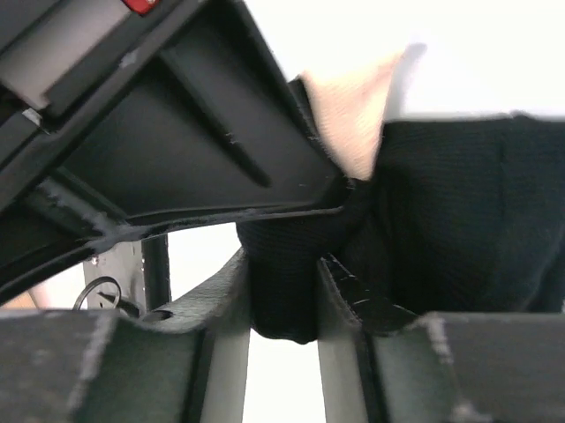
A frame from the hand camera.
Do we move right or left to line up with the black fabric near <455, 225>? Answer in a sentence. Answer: Compared with the jaws, the black fabric near <455, 225> is off to the right.
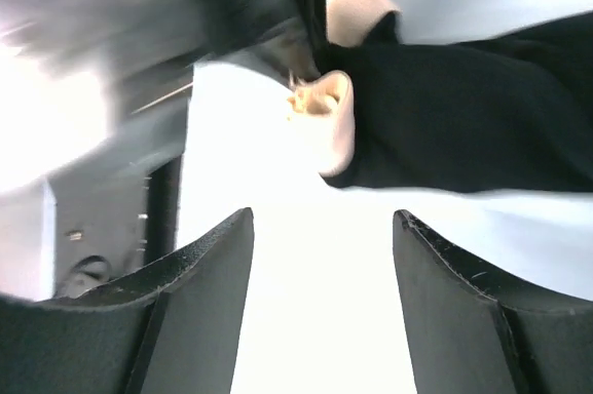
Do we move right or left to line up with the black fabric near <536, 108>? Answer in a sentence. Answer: Compared with the jaws, the black fabric near <536, 108> is off to the right.
